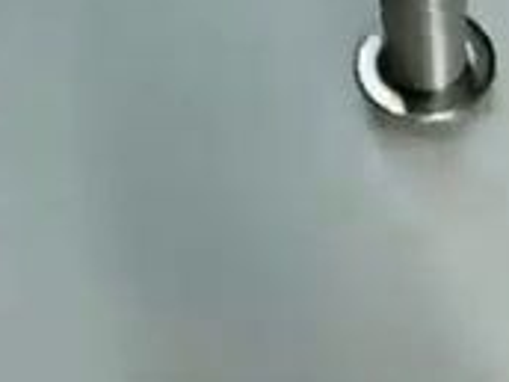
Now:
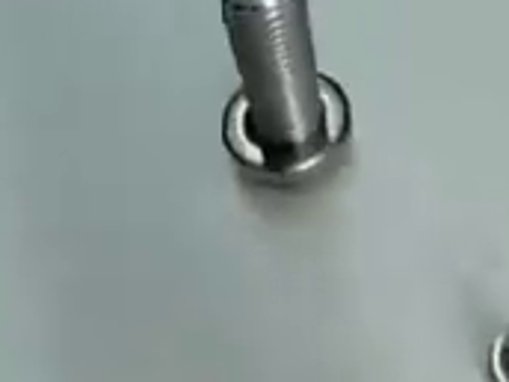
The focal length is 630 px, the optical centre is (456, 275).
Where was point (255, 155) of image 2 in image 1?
[394, 102]
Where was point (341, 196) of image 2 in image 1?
[483, 146]
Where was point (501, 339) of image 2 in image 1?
out of view
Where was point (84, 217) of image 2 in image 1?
[192, 169]
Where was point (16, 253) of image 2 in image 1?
[116, 209]
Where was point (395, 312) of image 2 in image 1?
out of view
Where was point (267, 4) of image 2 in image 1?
out of view
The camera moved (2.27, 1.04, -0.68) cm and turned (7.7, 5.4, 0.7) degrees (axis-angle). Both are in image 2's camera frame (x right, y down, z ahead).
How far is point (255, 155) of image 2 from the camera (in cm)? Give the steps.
Same point in image 1: (394, 102)
Lens distortion: too large to triangulate
Estimated depth: about 16.0 cm
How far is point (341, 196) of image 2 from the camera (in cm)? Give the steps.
Same point in image 1: (483, 146)
Lens distortion: small
Corrected for the turn = (483, 146) rotated by (-7.7, -5.4, -0.7) degrees = (423, 232)
Parallax in x = 423 - 341 = 82 px
Pixels from centre = 423 - 456 = -33 px
Depth = (focal length * move right - pixels from centre * move ahead) / parallax = (630 * 2.27 - (-33) * (-0.68)) / 82 = (1430.1 - 22.44) / 82 = 1407.66 / 82 = 17.2 cm
